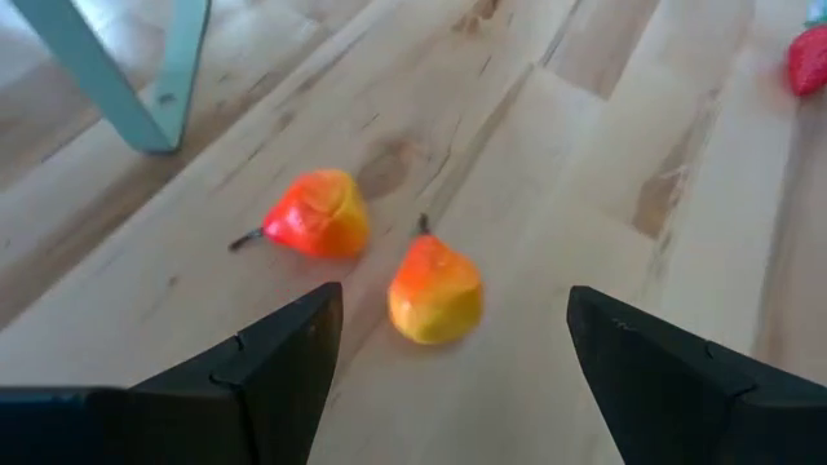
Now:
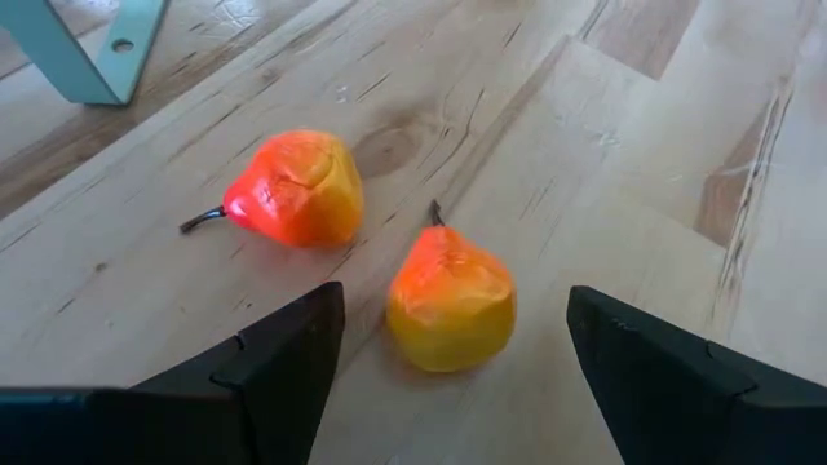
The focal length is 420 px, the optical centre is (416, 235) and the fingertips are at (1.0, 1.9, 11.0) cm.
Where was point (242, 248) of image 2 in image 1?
[278, 260]
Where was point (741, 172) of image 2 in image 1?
[672, 176]
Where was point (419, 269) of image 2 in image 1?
[412, 270]
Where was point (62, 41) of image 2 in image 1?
[126, 97]
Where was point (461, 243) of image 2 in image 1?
[444, 248]
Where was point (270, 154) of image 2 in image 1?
[298, 191]
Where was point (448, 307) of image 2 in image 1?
[433, 296]
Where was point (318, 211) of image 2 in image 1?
[336, 231]
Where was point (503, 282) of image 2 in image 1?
[473, 276]
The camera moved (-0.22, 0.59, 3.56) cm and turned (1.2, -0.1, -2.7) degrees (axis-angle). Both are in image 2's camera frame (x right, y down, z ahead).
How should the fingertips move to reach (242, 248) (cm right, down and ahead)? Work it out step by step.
Match in image 1: (278, 260)
Lens distortion: small
With the camera's turn undone = (278, 260) rotated by (-1.2, 0.1, 2.7) degrees = (277, 262)
Shift in x = 277 - 242 = 35 px
Pixels from centre = 277 - 416 = -139 px
Depth = (focal length · move right - pixels from centre · move ahead) / shift = (420 · (-0.22) - (-139) · 3.56) / 35 = (-92.4 - (-494.84)) / 35 = 402.44 / 35 = 11.5 cm
Right of the camera = (x - centre x) · depth / focal length = (242 - 416) · 11.5 / 420 = -4.8 cm
Down from the camera = (y - centre y) · depth / focal length = (248 - 235) · 11.5 / 420 = 0.4 cm
From the fingertips = (right, down, depth) - fingertips = (-4.8, 0.4, 11.5) - (1.0, 1.9, 11.0) = (-5.8, -1.5, 0.5) cm
Between the fingers? no
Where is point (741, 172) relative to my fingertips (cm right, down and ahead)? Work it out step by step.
Match in image 1: (672, 176)
Lens distortion: small
With the camera's turn undone = (672, 176) rotated by (-1.2, 0.1, 2.7) degrees = (675, 197)
Shift in x = 675 - 741 = -66 px
Pixels from centre = 675 - 416 = 259 px
Depth = (focal length · move right - pixels from centre · move ahead) / shift = (420 · (-0.22) - 259 · 3.56) / (-66) = (-92.4 - 922.04) / (-66) = -1014.44 / (-66) = 15.4 cm
Right of the camera ≈ 12.1 cm
Down from the camera ≈ -2.4 cm
From the fingertips = (right, down, depth) - fingertips = (12.1, -2.4, 15.4) - (1.0, 1.9, 11.0) = (11.1, -4.3, 4.4) cm
Between the fingers? no
